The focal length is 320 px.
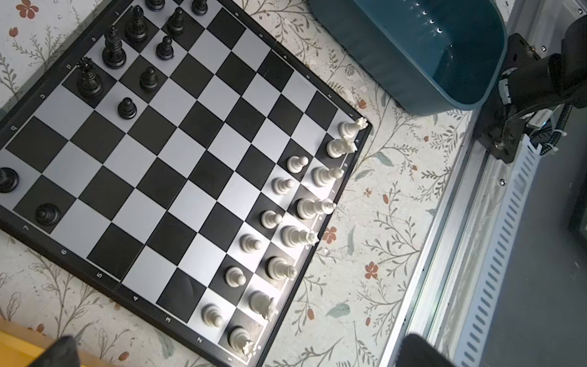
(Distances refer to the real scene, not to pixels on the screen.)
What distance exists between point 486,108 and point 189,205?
436 millimetres

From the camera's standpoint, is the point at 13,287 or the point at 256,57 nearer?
the point at 13,287

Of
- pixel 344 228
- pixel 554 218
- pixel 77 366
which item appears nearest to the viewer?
pixel 77 366

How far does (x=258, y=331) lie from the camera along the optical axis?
0.298 meters

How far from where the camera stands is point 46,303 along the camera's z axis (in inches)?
9.06

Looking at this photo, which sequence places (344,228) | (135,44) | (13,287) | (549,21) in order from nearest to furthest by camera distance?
(13,287) → (135,44) → (344,228) → (549,21)

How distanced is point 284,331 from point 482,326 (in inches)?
10.66

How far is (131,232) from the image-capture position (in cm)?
25.2

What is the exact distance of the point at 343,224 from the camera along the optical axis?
1.234 ft

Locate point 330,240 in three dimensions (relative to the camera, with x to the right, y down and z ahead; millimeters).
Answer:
(36, 57, 365)

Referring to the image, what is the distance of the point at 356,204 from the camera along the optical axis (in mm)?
388

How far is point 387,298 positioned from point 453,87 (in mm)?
266

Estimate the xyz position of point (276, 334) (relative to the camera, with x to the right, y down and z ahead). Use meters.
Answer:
(-0.019, 0.130, 0.309)

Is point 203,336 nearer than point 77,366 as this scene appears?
No

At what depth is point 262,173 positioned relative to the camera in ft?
1.037

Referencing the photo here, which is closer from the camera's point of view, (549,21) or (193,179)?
(193,179)

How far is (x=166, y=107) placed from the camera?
0.277 metres

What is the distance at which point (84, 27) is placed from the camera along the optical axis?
264 millimetres

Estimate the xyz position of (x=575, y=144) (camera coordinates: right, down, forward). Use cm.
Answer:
(44.1, -6.1, 60.8)

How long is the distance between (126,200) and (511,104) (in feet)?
1.720

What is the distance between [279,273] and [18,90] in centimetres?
27.2

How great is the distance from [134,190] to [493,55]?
0.453m

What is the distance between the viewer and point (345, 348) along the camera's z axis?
35.8 cm
